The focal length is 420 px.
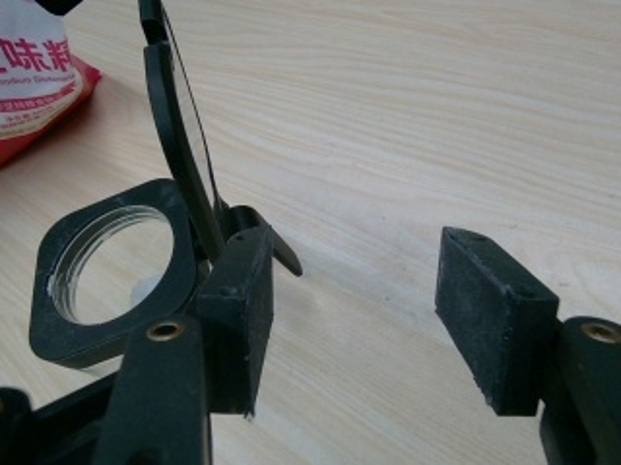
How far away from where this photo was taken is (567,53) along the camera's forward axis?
11.34 inches

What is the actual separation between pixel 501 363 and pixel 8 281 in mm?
339

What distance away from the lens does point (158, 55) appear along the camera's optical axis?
0.104 meters

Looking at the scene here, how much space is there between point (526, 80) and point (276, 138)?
0.586 feet

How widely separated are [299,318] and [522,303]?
0.569 feet

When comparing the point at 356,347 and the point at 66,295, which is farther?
the point at 356,347

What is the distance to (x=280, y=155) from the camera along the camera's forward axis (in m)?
0.301

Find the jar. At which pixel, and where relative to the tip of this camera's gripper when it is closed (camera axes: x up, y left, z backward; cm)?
[113,256], offset (-1.0, 14.5, -17.7)

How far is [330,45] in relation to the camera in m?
0.354

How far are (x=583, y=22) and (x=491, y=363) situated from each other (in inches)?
12.99

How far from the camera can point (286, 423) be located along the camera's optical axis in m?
0.206

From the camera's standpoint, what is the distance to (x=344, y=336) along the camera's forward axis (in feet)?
0.729

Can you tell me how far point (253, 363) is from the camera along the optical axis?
0.078 metres

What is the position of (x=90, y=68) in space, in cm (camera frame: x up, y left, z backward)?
(15.3, 20.6, -39.6)

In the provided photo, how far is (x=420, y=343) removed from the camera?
211mm

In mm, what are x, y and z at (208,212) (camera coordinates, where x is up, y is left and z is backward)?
(5, 23, -97)

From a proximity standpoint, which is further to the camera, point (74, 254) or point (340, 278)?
point (340, 278)

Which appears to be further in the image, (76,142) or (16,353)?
(76,142)
